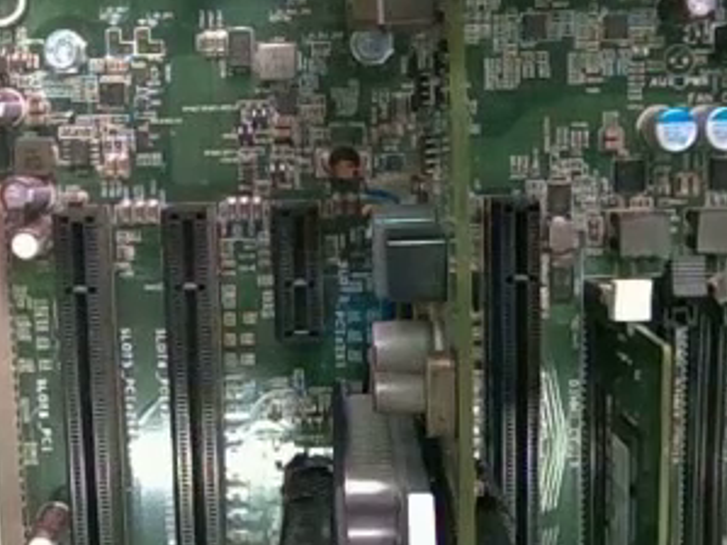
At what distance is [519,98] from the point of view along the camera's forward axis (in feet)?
0.601

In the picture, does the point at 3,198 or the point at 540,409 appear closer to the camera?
the point at 3,198

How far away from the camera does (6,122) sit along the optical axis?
17.5 centimetres

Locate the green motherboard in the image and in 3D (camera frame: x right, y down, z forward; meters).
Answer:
(212,88), at (-0.029, -0.035, 0.180)

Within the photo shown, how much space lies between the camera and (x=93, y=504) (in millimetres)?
191

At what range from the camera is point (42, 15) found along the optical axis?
0.577 feet

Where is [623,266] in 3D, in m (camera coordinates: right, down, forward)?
(0.051, -0.001, 0.190)

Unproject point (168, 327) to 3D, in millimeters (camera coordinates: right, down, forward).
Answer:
(-38, 10, 185)

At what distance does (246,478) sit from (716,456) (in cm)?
9.3

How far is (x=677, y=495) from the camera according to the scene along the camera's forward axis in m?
0.197

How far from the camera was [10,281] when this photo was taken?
0.182 meters

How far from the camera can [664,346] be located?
6.34 inches

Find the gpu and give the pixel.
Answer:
(443,307)

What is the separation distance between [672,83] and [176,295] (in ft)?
0.340

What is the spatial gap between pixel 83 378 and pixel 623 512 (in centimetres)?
10.5

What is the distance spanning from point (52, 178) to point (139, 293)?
0.028m

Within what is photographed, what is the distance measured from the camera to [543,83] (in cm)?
18.3
